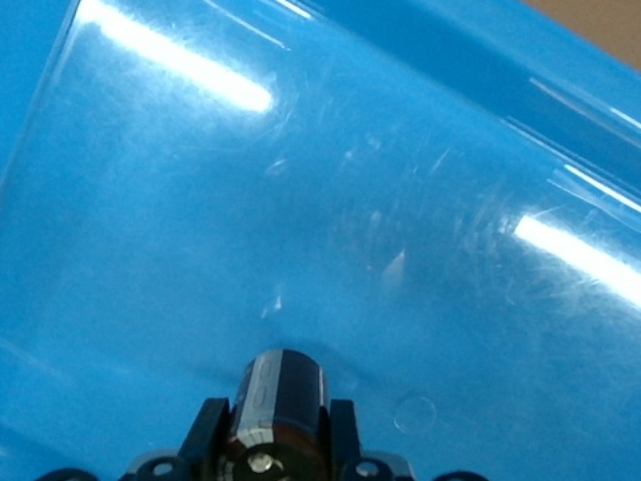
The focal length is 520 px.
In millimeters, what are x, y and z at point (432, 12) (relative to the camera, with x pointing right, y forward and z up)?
(31, 144, 63)

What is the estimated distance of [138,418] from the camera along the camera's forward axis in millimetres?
197

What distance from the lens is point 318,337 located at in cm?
19.1

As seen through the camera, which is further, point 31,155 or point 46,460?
point 46,460

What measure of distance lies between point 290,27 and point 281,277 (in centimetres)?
8.4

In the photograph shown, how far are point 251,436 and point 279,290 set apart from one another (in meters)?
0.07

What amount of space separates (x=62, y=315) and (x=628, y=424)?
0.725 feet

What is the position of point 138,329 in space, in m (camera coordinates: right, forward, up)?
(-0.068, 0.189, -0.033)

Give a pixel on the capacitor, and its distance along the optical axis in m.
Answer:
[279, 394], 0.137 m

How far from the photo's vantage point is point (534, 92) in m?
0.15

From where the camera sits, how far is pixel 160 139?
176 mm

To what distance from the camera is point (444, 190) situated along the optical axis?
0.596 ft

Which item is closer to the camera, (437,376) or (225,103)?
(225,103)

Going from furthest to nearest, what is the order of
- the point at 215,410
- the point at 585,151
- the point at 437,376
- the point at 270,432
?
the point at 437,376 → the point at 585,151 → the point at 215,410 → the point at 270,432

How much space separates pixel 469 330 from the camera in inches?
7.57

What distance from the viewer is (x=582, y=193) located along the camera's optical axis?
0.599 feet

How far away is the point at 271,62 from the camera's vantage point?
172 mm

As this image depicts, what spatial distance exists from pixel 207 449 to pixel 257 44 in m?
0.12
